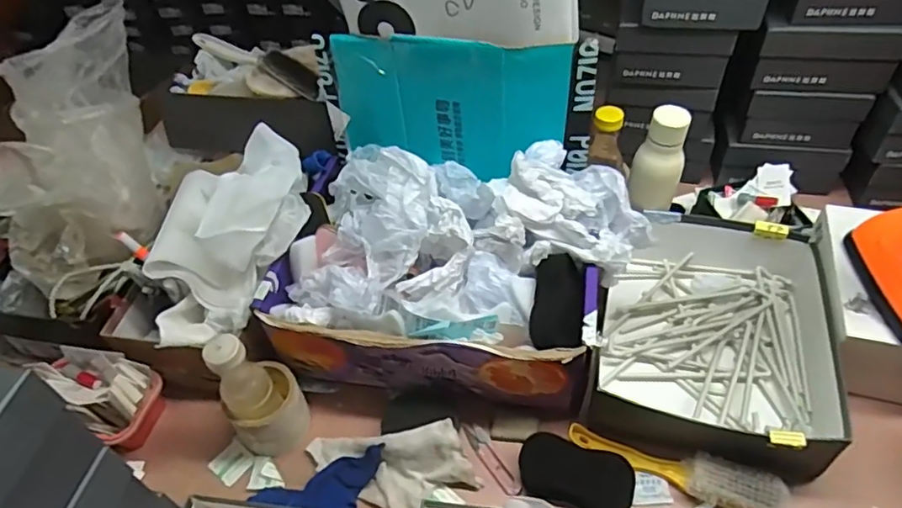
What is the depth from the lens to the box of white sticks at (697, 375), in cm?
74.4
